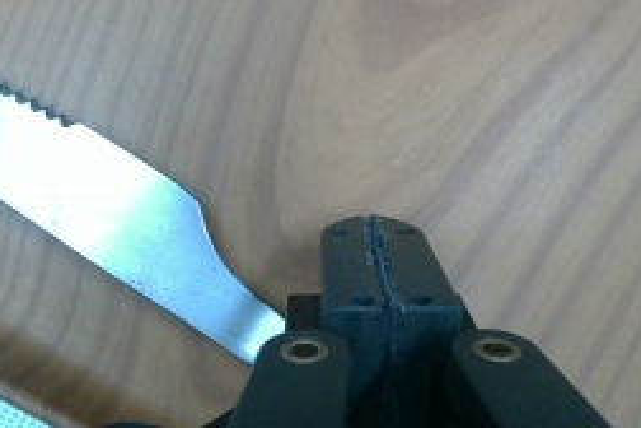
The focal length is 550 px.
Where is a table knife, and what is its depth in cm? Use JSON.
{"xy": [44, 182], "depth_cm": 10.4}
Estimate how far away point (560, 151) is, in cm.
11.4
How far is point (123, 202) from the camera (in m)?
0.105
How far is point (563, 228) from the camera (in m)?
0.114
